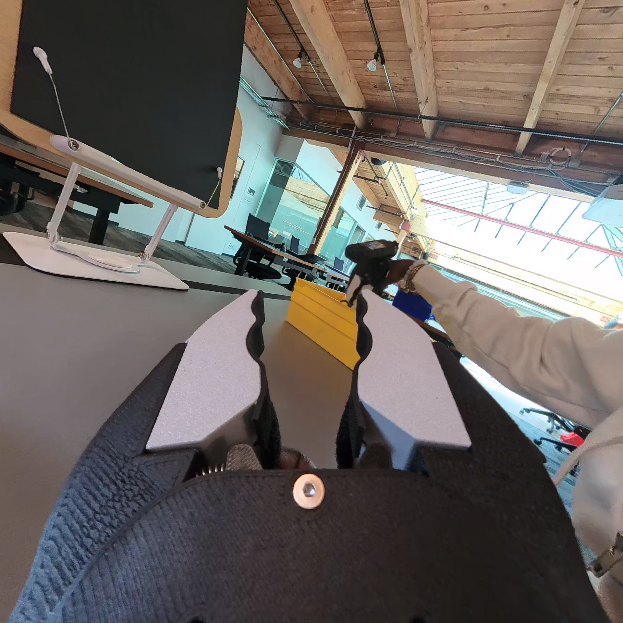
Seen from the camera, which is farther off, the point at x=406, y=69 or the point at x=548, y=88?
1. the point at x=406, y=69
2. the point at x=548, y=88
1.
The point at x=376, y=343 and the point at x=592, y=147: which of them is farther from the lens?
1. the point at x=376, y=343
2. the point at x=592, y=147
2.
Which is nearest the camera out of the point at x=448, y=87 and the point at x=345, y=350?
1. the point at x=345, y=350
2. the point at x=448, y=87
1.
need distance the point at x=592, y=147 to the point at x=406, y=69
1. 5.20 meters
2. 7.55 meters
3. 2.46 meters
4. 3.58 meters
3.
Camera distance of the point at x=402, y=262?
1. 0.57 meters
2. 0.28 meters
3. 2.35 meters
4. 1.16 meters
1.
